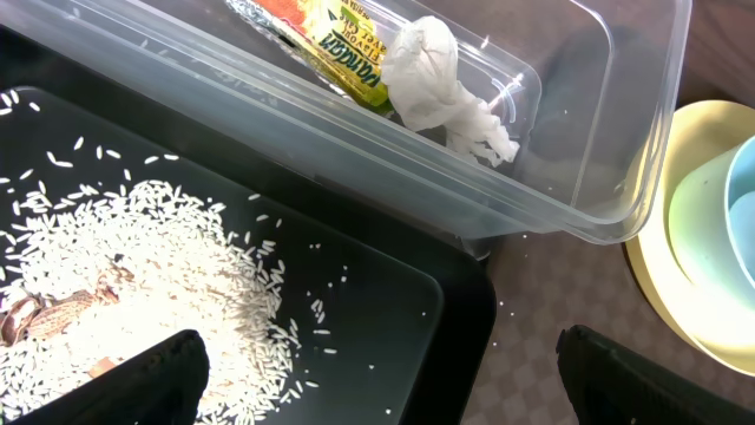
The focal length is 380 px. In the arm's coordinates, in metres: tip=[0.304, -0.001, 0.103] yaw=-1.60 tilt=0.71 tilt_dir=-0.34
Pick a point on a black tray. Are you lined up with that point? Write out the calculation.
Black tray: at (389, 319)
Spot straight below the gripper: (323, 320)
Error right in the image ≈ 0.035 m
Error up in the image ≈ 0.001 m
Image right, in the arm's axes = (cos(yaw), sin(yaw)) = (cos(-1.60), sin(-1.60)) = (-0.029, -1.000)
Image up, in the arm's axes = (-sin(yaw), cos(yaw)) = (1.000, -0.029)
Move = error right × image right + error up × image up = 0.035 × (-0.029, -1.000) + 0.001 × (1.000, -0.029) = (0.000, -0.035) m
Target = tip + move = (0.304, -0.001) + (0.000, -0.035) = (0.304, -0.036) m
Length of the move = √(0.000² + (-0.035)²) = 0.035 m
Lined up (within 0.02 m)? 0.035 ≥ 0.02, so no
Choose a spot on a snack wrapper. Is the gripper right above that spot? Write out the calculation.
Snack wrapper: at (336, 47)
Spot straight below the gripper: (323, 320)
Error right in the image ≈ -0.001 m
Error up in the image ≈ 0.149 m
Image right, in the arm's axes = (cos(yaw), sin(yaw)) = (cos(-1.60), sin(-1.60)) = (-0.029, -1.000)
Image up, in the arm's axes = (-sin(yaw), cos(yaw)) = (1.000, -0.029)
Move = error right × image right + error up × image up = -0.001 × (-0.029, -1.000) + 0.149 × (1.000, -0.029) = (0.149, -0.003) m
Target = tip + move = (0.304, -0.001) + (0.149, -0.003) = (0.453, -0.004) m
Length of the move = √(0.149² + (-0.003)²) = 0.149 m
Lined up (within 0.02 m)? 0.149 ≥ 0.02, so no
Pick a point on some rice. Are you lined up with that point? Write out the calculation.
Rice: at (153, 260)
Spot straight below the gripper: (323, 320)
Error right in the image ≈ -0.085 m
Error up in the image ≈ 0.029 m
Image right, in the arm's axes = (cos(yaw), sin(yaw)) = (cos(-1.60), sin(-1.60)) = (-0.029, -1.000)
Image up, in the arm's axes = (-sin(yaw), cos(yaw)) = (1.000, -0.029)
Move = error right × image right + error up × image up = -0.085 × (-0.029, -1.000) + 0.029 × (1.000, -0.029) = (0.031, 0.084) m
Target = tip + move = (0.304, -0.001) + (0.031, 0.084) = (0.335, 0.083) m
Length of the move = √(0.031² + 0.084²) = 0.090 m
Lined up (within 0.02 m)? 0.090 ≥ 0.02, so no
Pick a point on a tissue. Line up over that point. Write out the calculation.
Tissue: at (442, 82)
Spot straight below the gripper: (323, 320)
Error right in the image ≈ 0.046 m
Error up in the image ≈ 0.115 m
Image right, in the arm's axes = (cos(yaw), sin(yaw)) = (cos(-1.60), sin(-1.60)) = (-0.029, -1.000)
Image up, in the arm's axes = (-sin(yaw), cos(yaw)) = (1.000, -0.029)
Move = error right × image right + error up × image up = 0.046 × (-0.029, -1.000) + 0.115 × (1.000, -0.029) = (0.114, -0.049) m
Target = tip + move = (0.304, -0.001) + (0.114, -0.049) = (0.418, -0.050) m
Length of the move = √(0.114² + (-0.049)²) = 0.124 m
Lined up already (within 0.02 m)? 0.124 ≥ 0.02, so no
